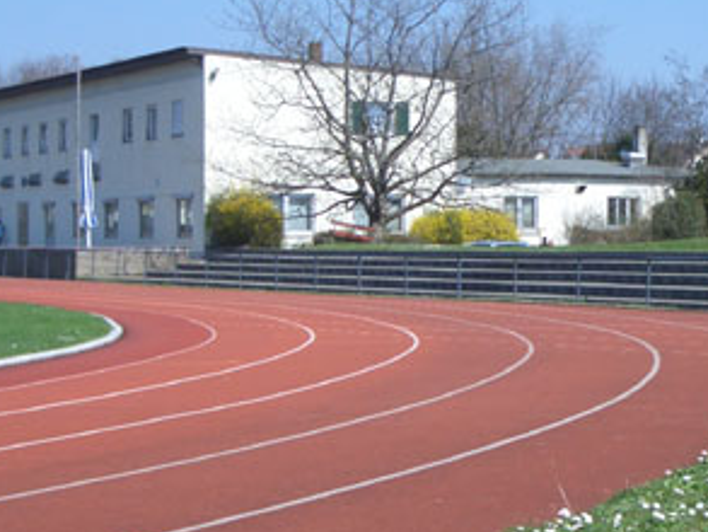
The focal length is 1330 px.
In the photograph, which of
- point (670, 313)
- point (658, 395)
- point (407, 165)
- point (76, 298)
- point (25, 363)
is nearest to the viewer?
point (658, 395)

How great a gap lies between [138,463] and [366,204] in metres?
38.0

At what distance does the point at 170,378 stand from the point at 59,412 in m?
3.42

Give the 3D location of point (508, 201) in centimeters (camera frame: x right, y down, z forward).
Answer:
(642, -266, 5510)

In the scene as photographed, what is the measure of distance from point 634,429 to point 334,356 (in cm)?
820

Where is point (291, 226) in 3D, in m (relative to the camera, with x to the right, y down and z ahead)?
(-2.48, -1.58, 53.08)

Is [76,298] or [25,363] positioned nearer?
[25,363]

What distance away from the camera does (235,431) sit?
44.0ft

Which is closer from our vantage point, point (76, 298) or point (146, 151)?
point (76, 298)

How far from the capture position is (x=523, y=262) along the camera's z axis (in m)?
36.9

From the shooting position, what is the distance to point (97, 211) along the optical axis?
5792 cm

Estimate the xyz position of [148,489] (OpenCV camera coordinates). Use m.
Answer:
(-1.60, 1.75, 10.46)

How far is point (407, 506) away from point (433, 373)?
879cm

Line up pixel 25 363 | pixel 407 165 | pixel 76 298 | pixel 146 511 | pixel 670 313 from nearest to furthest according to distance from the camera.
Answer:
pixel 146 511 → pixel 25 363 → pixel 670 313 → pixel 76 298 → pixel 407 165

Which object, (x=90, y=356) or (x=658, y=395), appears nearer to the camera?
(x=658, y=395)

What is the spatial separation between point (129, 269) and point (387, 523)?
4083 cm

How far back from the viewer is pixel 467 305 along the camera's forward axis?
32870mm

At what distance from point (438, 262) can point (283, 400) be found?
23.1 metres

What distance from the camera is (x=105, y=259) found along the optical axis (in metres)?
49.3

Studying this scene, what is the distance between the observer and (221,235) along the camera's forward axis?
1915 inches

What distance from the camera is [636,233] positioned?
4664 centimetres

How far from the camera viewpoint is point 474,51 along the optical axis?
162 ft

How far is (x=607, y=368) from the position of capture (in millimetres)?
18801
